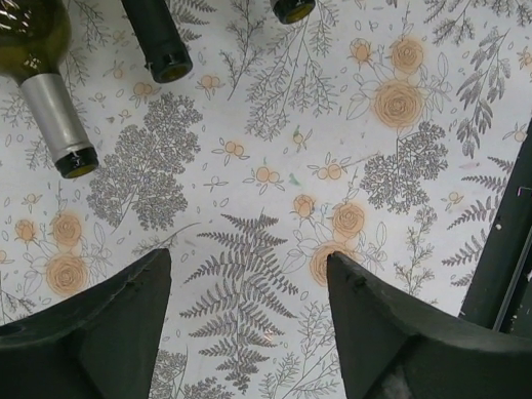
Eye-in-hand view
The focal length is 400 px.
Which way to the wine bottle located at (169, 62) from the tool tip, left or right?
left

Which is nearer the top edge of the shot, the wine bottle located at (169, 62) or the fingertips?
the wine bottle located at (169, 62)

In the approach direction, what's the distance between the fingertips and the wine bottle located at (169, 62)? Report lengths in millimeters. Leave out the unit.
162

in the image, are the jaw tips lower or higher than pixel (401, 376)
higher

